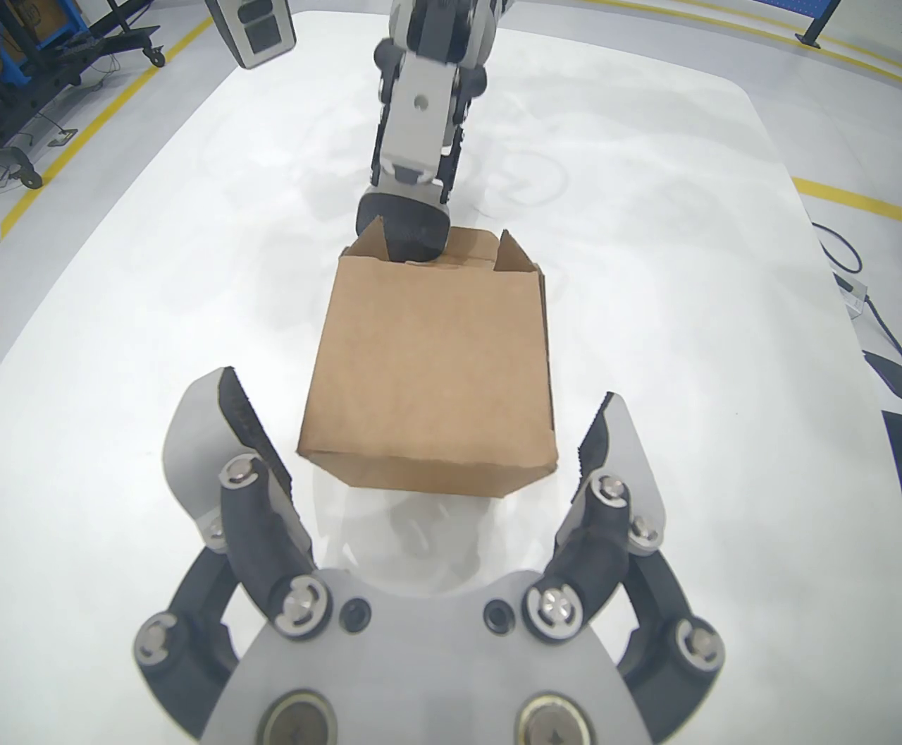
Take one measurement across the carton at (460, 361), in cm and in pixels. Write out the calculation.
True span ≈ 7.9 cm
Endpoints: (318, 350), (549, 368)
Apparent span = √((549 − 318)² + (368 − 350)²) = 232 px
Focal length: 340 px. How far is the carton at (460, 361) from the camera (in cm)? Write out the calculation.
Depth = focal length × true span / apparent span = 340 × 7.9 / 232 = 11.6 cm
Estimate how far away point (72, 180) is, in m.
1.233
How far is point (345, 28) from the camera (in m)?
0.389
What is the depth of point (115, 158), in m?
1.276
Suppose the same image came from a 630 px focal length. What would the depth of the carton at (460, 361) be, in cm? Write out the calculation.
Depth = focal length × true span / apparent span = 630 × 7.9 / 232 = 21.5 cm
